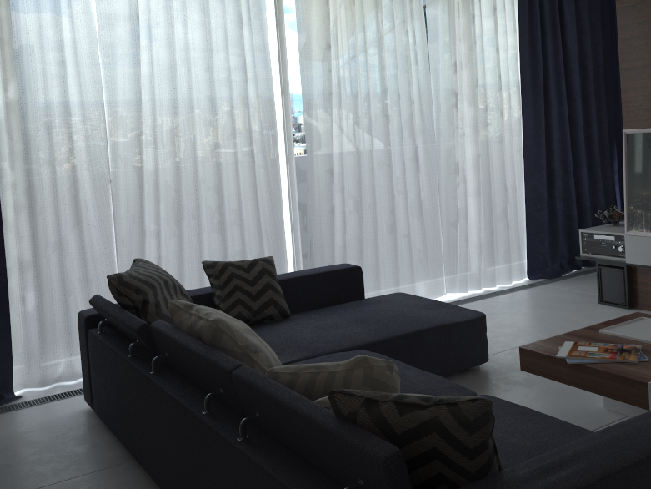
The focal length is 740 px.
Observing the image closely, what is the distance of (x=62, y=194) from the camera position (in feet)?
14.0

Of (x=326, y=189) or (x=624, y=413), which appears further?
(x=326, y=189)

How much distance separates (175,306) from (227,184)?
197cm

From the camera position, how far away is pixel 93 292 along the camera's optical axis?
14.3 ft

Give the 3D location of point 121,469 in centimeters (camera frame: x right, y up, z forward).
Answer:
(-83, -90, 316)

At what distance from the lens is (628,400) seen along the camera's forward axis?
8.90 ft

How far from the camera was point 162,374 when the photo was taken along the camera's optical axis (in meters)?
2.87

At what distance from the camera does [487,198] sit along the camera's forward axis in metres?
5.79

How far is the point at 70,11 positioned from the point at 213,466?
2.90 meters

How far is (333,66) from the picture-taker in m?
5.00

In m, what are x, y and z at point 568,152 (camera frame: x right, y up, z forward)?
(2.07, 0.78, 6.14)

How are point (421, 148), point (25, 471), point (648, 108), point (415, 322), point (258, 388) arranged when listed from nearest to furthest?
point (258, 388), point (25, 471), point (415, 322), point (648, 108), point (421, 148)

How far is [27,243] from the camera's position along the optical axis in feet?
13.7

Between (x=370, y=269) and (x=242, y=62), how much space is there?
1.72 m

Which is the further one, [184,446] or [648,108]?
[648,108]

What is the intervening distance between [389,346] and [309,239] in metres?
1.76

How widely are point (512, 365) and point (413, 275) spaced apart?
154cm

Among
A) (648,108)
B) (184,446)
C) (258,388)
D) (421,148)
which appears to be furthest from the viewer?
(421,148)

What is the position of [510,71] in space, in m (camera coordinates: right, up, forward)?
(1.51, 1.41, 5.85)

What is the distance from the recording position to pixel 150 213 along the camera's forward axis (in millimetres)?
4529

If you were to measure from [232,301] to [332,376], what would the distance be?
6.04 feet

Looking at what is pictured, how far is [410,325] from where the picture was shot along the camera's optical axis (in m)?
3.79

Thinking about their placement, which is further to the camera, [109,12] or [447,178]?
[447,178]
